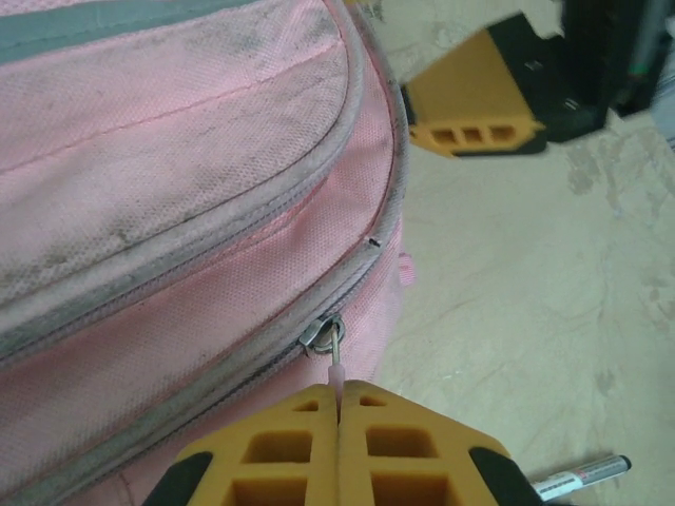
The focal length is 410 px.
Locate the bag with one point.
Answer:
(190,179)

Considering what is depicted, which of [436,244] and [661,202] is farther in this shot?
[661,202]

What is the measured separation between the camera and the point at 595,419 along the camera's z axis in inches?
10.67

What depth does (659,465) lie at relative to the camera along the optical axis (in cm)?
28.7

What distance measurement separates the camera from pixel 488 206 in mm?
283

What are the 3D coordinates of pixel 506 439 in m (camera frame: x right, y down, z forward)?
(0.099, 0.107, 0.232)

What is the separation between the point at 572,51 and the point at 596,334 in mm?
224

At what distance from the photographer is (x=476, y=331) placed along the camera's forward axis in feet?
0.803

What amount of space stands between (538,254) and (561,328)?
0.174ft

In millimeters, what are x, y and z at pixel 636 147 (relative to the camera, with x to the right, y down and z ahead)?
(311, -106, 416)

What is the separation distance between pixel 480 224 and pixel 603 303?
0.130m

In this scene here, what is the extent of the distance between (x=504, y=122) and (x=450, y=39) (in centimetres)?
19.9

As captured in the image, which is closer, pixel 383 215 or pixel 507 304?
pixel 383 215

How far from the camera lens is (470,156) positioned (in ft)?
0.603

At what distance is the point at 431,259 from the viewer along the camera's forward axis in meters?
0.244

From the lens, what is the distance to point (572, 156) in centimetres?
35.3

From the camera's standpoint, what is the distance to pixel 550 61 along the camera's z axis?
0.526 ft

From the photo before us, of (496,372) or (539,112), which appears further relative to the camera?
(496,372)
